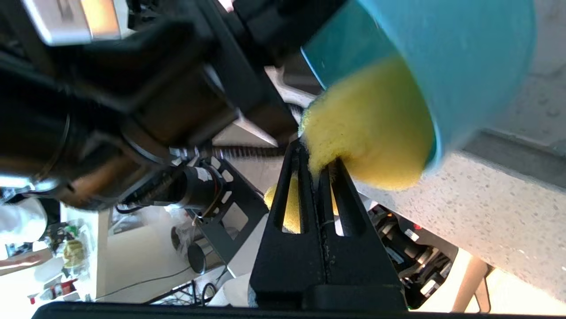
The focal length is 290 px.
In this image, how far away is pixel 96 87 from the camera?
0.429 ft

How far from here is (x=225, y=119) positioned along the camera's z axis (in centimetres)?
16.0

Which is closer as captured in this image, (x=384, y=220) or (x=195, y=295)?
(x=384, y=220)

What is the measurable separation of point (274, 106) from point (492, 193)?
282 mm

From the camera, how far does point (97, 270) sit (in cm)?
130.2

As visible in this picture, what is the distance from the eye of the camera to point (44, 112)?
0.132m

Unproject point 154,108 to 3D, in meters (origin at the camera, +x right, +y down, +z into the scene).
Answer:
(-0.067, -0.026, 0.146)

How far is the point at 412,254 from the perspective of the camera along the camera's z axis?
998 millimetres

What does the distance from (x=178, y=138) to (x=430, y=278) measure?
1.135m

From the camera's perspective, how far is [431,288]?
981 millimetres

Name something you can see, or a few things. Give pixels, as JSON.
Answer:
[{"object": "sponge", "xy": [367, 129]}, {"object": "bowl", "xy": [464, 58]}]

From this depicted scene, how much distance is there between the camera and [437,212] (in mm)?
335

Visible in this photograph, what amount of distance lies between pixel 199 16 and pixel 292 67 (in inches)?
14.32

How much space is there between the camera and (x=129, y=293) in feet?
4.855

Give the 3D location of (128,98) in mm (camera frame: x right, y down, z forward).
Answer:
(-76, -30, 139)

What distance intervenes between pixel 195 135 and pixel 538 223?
328mm

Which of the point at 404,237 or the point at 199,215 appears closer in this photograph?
the point at 199,215

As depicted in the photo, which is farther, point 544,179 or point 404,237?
point 404,237
